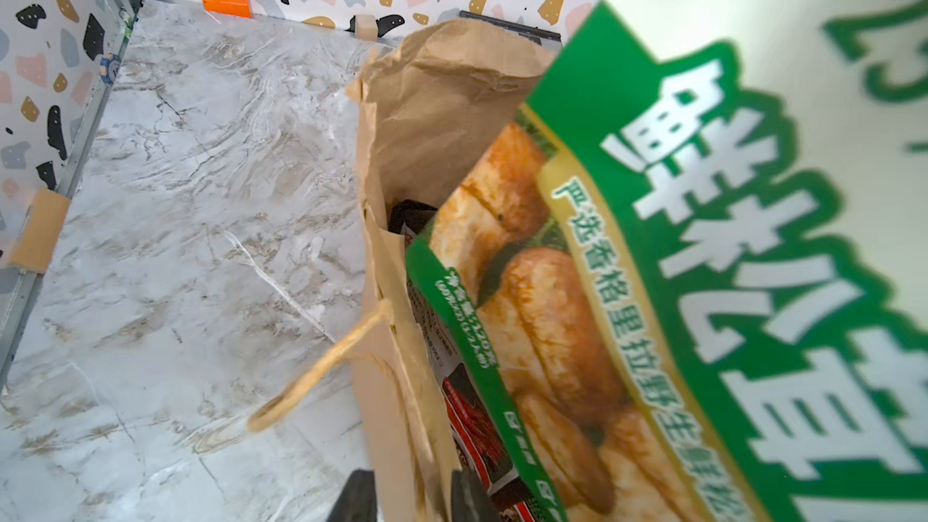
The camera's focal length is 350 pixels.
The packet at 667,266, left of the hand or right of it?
right
